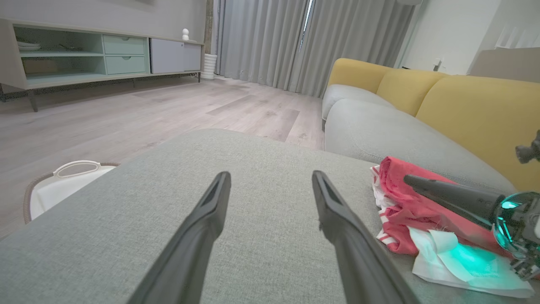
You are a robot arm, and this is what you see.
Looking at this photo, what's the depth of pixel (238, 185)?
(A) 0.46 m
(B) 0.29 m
B

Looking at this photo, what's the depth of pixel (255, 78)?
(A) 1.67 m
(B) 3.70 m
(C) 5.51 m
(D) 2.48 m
B

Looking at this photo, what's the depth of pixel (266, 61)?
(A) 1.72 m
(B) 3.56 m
B

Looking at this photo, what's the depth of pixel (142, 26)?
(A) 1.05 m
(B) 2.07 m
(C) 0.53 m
B

